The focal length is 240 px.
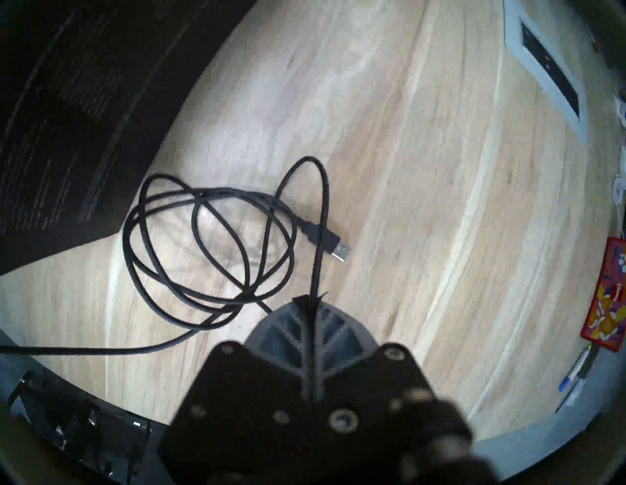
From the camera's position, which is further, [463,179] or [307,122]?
[463,179]

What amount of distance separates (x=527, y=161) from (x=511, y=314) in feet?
0.600

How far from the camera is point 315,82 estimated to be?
0.163 m

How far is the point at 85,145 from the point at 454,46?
0.286 metres

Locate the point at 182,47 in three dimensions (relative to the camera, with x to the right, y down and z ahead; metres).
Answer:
(-0.065, -0.096, 0.103)

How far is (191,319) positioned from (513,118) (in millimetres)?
361

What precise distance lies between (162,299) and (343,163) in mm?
165

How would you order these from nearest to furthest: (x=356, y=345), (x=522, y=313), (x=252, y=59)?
(x=356, y=345), (x=252, y=59), (x=522, y=313)

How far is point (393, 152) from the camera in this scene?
0.605 feet

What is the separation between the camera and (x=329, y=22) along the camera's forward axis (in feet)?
0.518

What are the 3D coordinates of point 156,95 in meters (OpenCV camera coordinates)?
(-0.079, -0.072, 0.108)

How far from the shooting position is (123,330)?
156 mm

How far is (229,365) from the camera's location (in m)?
0.067

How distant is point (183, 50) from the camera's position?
0.105 meters

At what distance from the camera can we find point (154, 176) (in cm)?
14.6

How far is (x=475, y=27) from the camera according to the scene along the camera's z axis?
18.8 cm

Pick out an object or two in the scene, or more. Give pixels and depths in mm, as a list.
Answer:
- USB plug (339,250): 180 mm
- loose coil (209,243): 162 mm

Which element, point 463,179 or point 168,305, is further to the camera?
point 463,179
